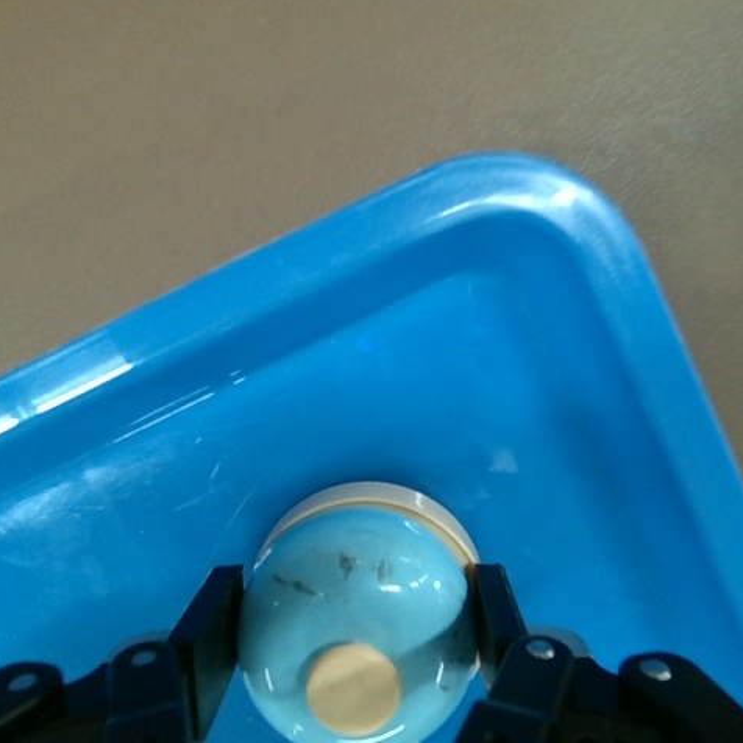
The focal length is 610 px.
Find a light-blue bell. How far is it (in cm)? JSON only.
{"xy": [356, 611], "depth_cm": 13.0}
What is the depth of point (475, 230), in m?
0.14
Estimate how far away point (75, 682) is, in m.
0.11
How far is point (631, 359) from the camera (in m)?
0.14
